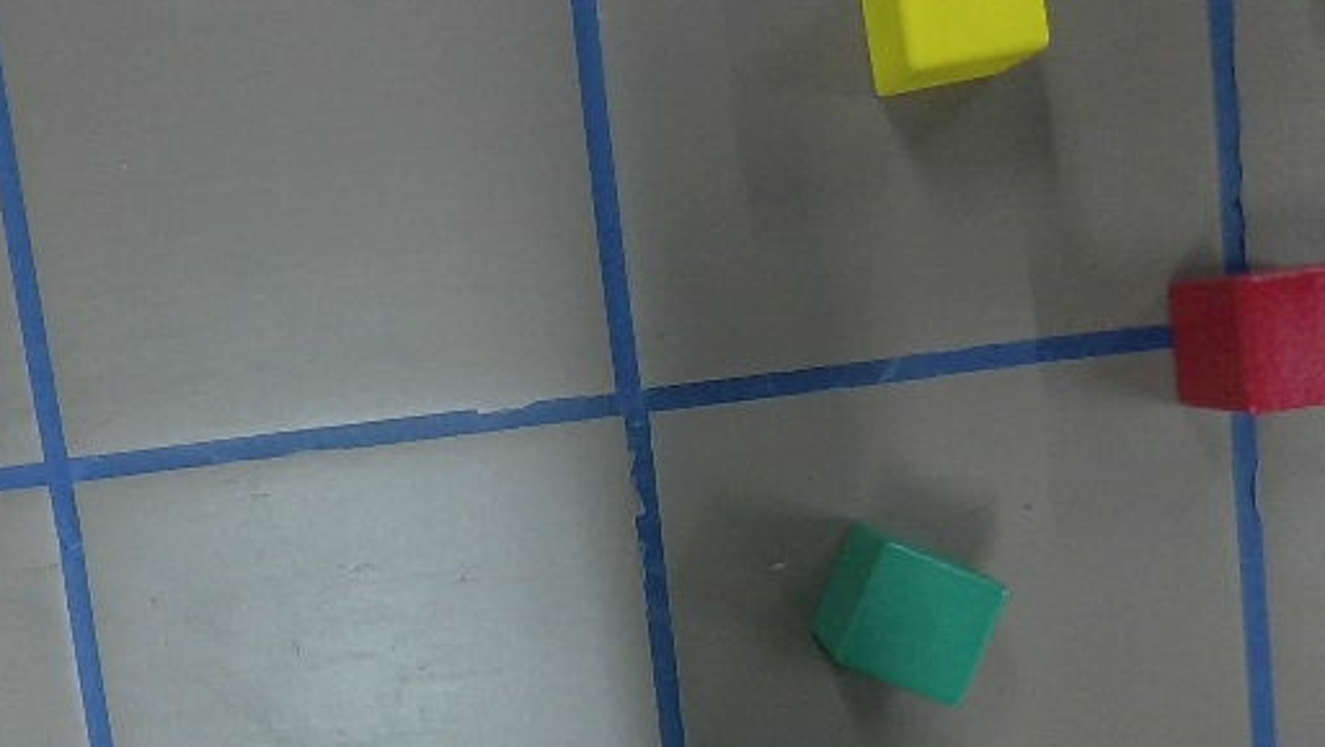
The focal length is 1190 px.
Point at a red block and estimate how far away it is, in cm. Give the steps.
Pixel: (1248, 329)
Opposite edges: (1246, 275), (1258, 412)
Span in pixels = sqrt((1258 - 1246)**2 + (412 - 275)**2) = 138 px
Physical span ~ 4.9 cm
Depth = focal length * physical span / span in pixels = 1190 * 4.9 / 138 = 42.3 cm
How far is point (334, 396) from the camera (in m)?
0.49
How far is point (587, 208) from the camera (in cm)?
47.8
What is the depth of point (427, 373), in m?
0.49
